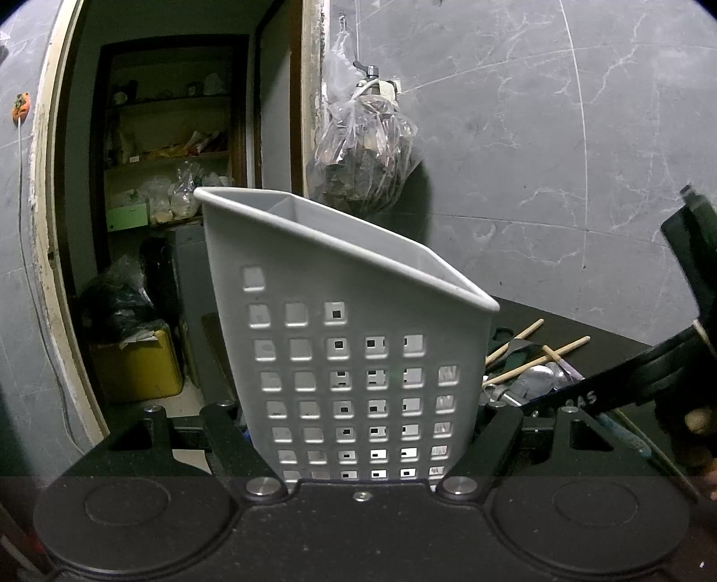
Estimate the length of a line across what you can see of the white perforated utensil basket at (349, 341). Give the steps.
True size ≈ 7.8 cm
Edges: (223, 334), (488, 339)
Apparent size = √((488 - 223)² + (339 - 334)²) = 265 px
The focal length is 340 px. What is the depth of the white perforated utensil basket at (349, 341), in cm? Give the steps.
Distance from the camera = focal length × true size / apparent size = 340 × 7.8 / 265 = 10.0 cm
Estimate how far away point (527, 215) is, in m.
0.508
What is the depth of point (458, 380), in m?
0.097
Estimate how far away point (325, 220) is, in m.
0.192
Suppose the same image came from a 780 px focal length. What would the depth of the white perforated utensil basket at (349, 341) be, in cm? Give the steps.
Distance from the camera = focal length × true size / apparent size = 780 × 7.8 / 265 = 23.0 cm
